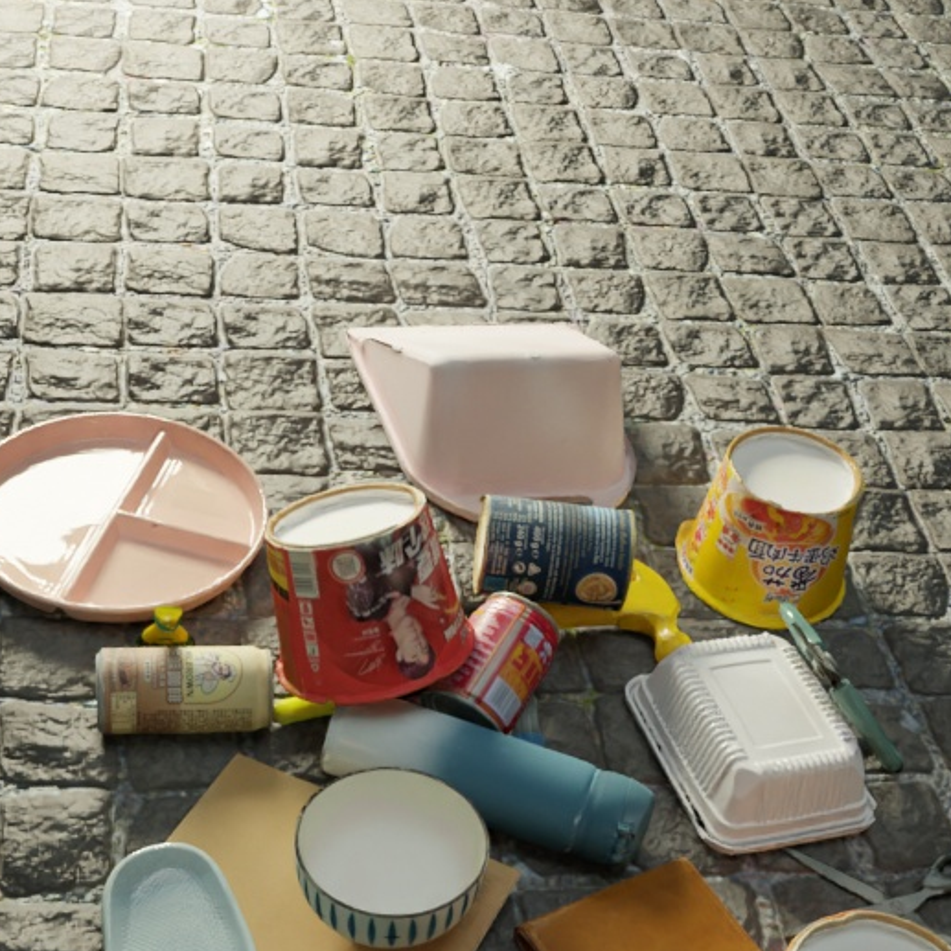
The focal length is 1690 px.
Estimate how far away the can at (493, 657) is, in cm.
117.4
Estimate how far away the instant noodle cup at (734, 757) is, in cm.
119.2
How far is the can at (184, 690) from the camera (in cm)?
113.9
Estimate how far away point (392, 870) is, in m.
0.988
